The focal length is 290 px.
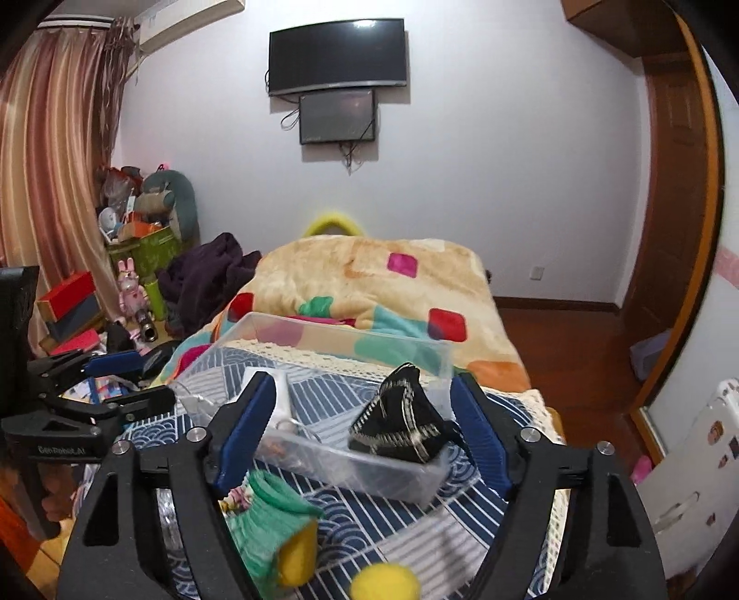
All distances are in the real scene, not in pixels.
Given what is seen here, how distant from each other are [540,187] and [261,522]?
1.772 metres

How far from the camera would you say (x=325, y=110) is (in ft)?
3.829

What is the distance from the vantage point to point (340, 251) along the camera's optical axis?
0.815m

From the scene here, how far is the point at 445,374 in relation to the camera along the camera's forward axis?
26.0cm

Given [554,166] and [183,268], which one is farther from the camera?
[554,166]

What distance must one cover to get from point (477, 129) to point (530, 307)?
1.149 meters

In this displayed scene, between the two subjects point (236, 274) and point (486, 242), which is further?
point (486, 242)

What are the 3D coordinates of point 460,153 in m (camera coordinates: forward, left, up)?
(1.273, -0.517, 0.796)

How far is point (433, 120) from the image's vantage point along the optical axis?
1200 millimetres

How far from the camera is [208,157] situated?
137.2 centimetres

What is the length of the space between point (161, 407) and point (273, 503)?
0.095 m

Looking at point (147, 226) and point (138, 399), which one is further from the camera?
point (147, 226)

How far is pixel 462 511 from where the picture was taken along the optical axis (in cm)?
19.0

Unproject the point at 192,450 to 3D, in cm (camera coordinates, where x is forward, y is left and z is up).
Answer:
(6.5, 4.9, -4.2)

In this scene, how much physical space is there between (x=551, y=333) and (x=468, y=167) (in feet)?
3.470

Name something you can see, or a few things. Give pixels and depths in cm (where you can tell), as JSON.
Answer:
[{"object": "clear plastic bin", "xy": [406, 475]}, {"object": "black checked pouch", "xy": [402, 424], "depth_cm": 18.8}, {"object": "yellow ball", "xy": [385, 581]}, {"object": "blue patterned cloth", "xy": [415, 521], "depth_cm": 18.6}, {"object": "green knit sock", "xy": [263, 521], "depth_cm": 13.6}]

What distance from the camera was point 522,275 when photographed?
1.565m

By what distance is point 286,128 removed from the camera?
4.214 feet
